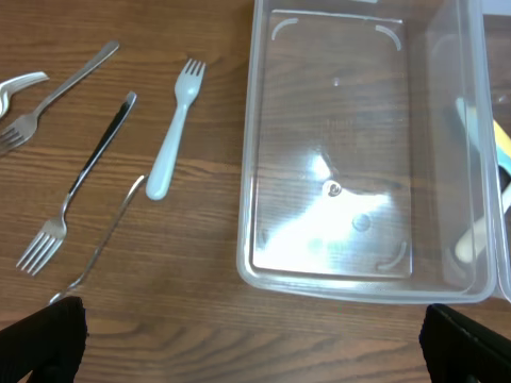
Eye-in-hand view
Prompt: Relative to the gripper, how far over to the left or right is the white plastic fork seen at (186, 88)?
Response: 7.3 cm to the left.

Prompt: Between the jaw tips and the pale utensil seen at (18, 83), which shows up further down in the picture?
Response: The jaw tips.

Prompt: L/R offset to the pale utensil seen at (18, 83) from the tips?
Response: 25.0 cm to the left.

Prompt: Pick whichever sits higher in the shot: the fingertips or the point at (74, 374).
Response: The fingertips.

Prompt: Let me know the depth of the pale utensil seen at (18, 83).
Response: About 36.0 cm.

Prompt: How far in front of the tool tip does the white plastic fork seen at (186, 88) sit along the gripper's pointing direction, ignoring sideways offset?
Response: About 30.6 cm.

